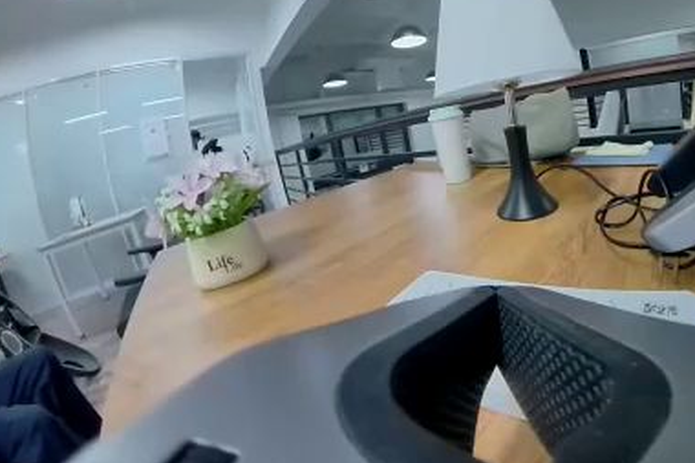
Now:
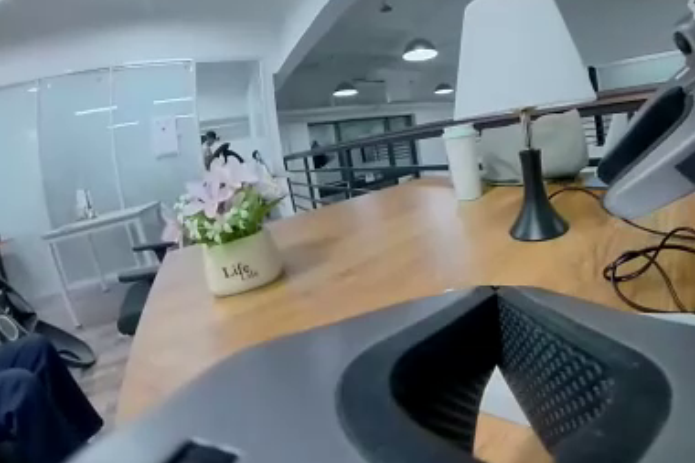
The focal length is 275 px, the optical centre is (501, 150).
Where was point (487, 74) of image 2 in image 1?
[468, 47]
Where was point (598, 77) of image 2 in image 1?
[589, 59]
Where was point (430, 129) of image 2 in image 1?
[420, 114]
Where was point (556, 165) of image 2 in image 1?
[545, 144]
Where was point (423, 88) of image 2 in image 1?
[414, 76]
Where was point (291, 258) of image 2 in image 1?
[277, 249]
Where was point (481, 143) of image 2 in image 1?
[470, 126]
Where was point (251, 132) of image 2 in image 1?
[241, 128]
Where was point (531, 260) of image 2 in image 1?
[519, 240]
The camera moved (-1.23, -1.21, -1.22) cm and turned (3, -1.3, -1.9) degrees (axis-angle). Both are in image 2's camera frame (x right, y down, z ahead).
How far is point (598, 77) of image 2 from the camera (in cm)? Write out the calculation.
In image 1: (589, 59)
Lens distortion: small
With the camera's turn undone = (589, 59) rotated by (-3, 1.3, 1.9) degrees = (597, 77)
Parallax in x = 597 − 598 = -1 px, too small to triangulate
Depth ≈ 607.5 cm
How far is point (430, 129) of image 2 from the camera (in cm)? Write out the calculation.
In image 1: (420, 114)
Lens distortion: small
With the camera's turn undone = (420, 114) rotated by (-3, 1.3, 1.9) degrees = (428, 126)
Parallax in y = 126 − 129 = -3 px, too small to triangulate
Depth ≈ 136.7 cm
